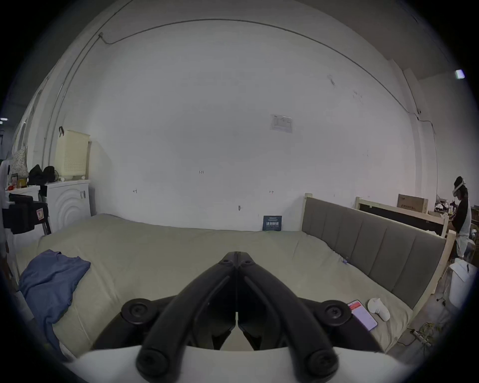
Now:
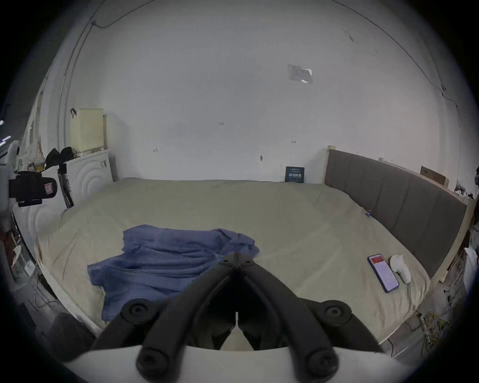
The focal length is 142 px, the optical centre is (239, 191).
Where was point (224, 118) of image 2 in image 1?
[205, 166]
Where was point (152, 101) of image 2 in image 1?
[137, 139]
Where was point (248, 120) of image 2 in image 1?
[228, 169]
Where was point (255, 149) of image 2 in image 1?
[234, 199]
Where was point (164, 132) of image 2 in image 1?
[144, 173]
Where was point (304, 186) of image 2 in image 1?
[282, 234]
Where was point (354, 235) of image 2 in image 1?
[331, 285]
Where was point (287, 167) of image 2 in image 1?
[265, 217]
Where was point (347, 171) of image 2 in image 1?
[324, 219]
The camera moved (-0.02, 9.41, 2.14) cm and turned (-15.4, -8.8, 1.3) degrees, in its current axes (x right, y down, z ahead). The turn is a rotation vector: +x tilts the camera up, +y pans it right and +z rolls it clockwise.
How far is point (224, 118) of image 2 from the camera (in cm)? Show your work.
Same point in image 1: (205, 166)
Lens distortion: too large to triangulate
Estimated depth ≈ 104.9 cm
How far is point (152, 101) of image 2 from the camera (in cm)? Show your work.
Same point in image 1: (137, 139)
Lens distortion: too large to triangulate
Estimated depth ≈ 98.3 cm
